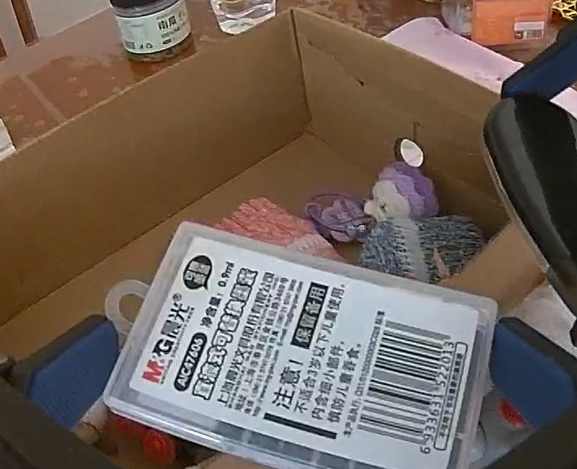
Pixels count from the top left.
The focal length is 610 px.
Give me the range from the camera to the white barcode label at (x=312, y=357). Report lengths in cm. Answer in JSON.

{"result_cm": 14.2}

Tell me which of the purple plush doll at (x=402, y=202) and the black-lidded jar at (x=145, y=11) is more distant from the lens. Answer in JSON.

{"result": "black-lidded jar"}

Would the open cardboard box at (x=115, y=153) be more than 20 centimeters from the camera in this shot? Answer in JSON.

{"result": true}

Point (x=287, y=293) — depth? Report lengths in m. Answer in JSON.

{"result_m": 0.150}

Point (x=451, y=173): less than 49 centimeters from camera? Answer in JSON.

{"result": true}

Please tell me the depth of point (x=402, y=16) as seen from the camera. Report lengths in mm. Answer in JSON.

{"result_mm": 584}

